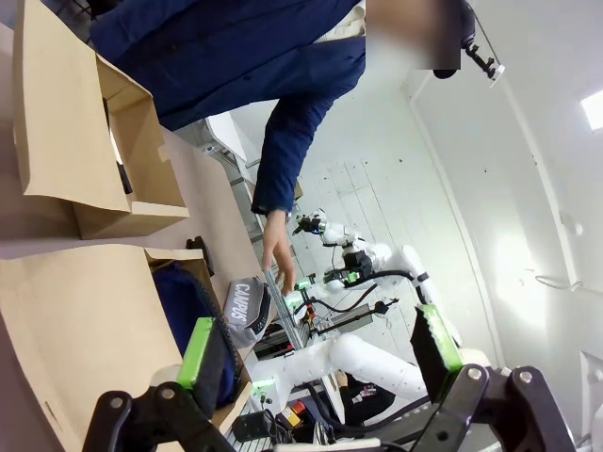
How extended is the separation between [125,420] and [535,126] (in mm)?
2574

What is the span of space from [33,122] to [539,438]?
32.9cm

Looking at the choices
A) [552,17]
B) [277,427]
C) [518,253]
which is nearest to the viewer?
[277,427]

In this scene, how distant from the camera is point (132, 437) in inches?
3.11

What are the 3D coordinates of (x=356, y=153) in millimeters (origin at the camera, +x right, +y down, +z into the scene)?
(581, -809, 3497)

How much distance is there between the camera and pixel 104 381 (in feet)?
0.712

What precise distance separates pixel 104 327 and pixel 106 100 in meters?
0.416

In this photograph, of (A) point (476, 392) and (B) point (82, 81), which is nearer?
(A) point (476, 392)

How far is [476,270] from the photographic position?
3386mm

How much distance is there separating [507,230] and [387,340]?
5.300 ft

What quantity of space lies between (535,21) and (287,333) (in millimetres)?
2529

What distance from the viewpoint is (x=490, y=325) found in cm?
336.7

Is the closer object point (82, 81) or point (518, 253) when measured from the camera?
point (82, 81)

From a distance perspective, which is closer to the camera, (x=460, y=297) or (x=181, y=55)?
(x=181, y=55)

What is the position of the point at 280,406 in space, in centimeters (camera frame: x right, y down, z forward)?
(-6.8, 57.3, 101.6)

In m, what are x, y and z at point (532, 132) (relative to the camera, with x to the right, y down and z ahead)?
(1.616, -0.690, 1.933)

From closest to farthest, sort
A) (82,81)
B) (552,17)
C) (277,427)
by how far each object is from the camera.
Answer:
(82,81) < (277,427) < (552,17)

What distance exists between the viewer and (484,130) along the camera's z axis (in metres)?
2.496

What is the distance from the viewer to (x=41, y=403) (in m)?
0.156

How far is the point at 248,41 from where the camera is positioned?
0.611 meters

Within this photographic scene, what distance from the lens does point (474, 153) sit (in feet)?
9.132

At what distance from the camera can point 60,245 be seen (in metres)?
0.324

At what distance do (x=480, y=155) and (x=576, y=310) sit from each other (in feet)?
5.131
